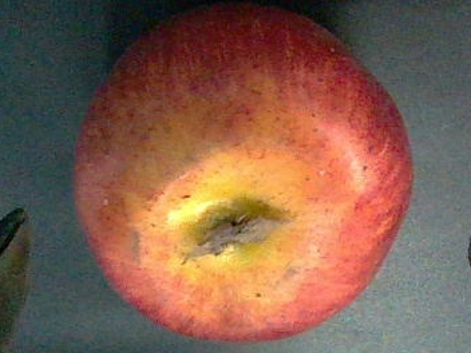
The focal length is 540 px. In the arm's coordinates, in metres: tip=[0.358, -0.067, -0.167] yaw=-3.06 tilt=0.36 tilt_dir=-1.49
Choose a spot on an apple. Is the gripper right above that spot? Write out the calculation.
Apple: pixel (244, 174)
Spot straight below the gripper: (247, 227)
Gap right in the picture ≈ -0.001 m
Gap up in the picture ≈ 0.011 m
Picture right, in the arm's axes = (cos(yaw), sin(yaw)) = (cos(-3.06), sin(-3.06)) = (-0.997, -0.082)
Picture up, in the arm's axes = (-sin(yaw), cos(yaw)) = (0.082, -0.997)
Move = gap right · picture right + gap up · picture up = -0.001 · (-0.997, -0.082) + 0.011 · (0.082, -0.997) = (0.002, -0.011) m
Goal = tip + move = (0.358, -0.067) + (0.002, -0.011) = (0.360, -0.078) m
Distance to move = √(0.002² + (-0.011)²) = 0.011 m
Lined up (within 0.02 m)? 0.011 < 0.02, so yes
